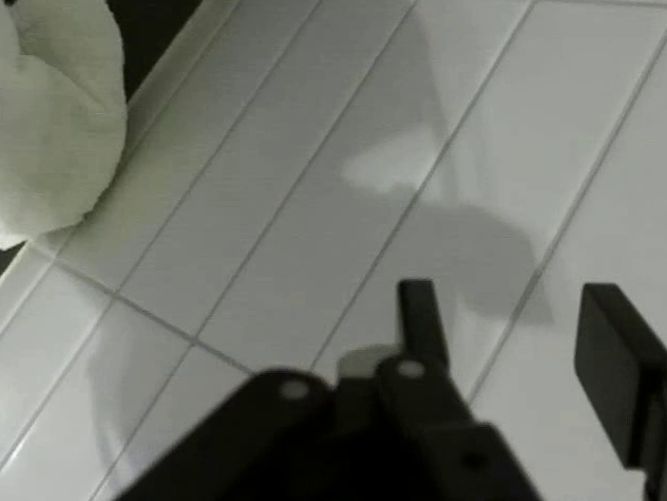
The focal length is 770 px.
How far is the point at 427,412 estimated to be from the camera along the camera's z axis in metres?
0.111

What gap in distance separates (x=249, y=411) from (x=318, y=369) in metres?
0.221

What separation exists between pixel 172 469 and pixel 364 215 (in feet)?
0.881

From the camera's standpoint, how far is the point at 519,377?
27.9cm

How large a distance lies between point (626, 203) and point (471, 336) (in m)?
0.078

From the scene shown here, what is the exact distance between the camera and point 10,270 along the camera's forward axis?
494mm

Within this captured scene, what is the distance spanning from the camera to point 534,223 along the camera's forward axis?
0.310 meters

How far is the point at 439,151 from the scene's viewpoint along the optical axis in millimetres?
357

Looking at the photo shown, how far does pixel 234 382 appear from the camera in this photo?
354 mm

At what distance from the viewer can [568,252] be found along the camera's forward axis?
0.294 metres

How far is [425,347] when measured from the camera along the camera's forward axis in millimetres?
134

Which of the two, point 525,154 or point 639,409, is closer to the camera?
point 639,409

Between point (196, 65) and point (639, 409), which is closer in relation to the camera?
point (639, 409)

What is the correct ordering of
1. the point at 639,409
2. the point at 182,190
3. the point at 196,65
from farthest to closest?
the point at 196,65
the point at 182,190
the point at 639,409

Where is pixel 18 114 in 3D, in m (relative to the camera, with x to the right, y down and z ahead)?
(-0.166, -0.072, 0.420)

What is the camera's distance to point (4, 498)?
0.394 m

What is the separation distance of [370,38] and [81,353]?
232 millimetres

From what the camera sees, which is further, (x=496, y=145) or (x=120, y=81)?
(x=120, y=81)

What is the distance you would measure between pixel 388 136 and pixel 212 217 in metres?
0.108

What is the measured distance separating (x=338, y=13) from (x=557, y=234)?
222 millimetres

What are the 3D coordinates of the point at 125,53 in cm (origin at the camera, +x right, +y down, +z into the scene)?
(-13.5, -12.9, 51.4)

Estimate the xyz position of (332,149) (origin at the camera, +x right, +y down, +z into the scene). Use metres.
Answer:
(0.000, -0.052, 0.398)

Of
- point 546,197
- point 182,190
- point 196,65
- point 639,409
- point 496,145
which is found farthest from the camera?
point 196,65
